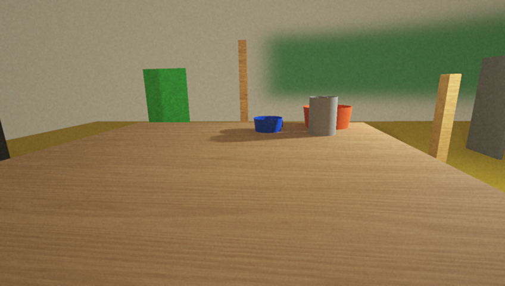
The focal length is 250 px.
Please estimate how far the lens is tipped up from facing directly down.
76°.

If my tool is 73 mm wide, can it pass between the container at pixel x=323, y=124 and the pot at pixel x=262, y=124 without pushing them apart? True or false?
True.

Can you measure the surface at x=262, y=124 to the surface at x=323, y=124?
236 mm.

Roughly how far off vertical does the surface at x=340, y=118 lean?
7°.

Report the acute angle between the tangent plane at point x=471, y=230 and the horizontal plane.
0°.

